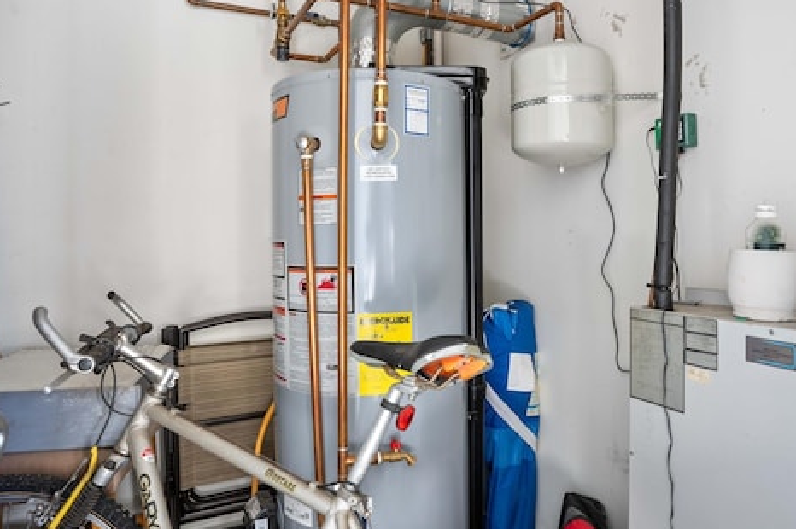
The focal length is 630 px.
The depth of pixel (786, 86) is 127.4 centimeters.
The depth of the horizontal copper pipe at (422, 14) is 169.5 centimeters.
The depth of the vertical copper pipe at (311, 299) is 135.5 centimeters.
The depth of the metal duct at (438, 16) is 171.3 centimeters.
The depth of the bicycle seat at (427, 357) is 101.9 centimeters.
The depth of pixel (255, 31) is 215.8 centimeters.
